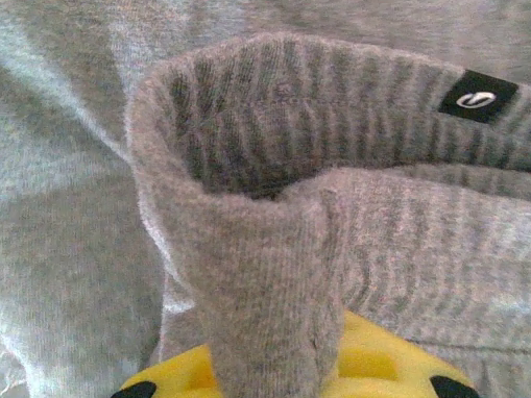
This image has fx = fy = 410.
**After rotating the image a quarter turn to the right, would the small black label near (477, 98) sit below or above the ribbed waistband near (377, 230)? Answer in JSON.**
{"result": "below"}

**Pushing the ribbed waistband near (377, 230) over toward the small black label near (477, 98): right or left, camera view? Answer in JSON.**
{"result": "right"}

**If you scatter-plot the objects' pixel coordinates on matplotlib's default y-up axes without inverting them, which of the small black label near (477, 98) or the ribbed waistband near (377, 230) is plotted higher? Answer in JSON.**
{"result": "the ribbed waistband"}

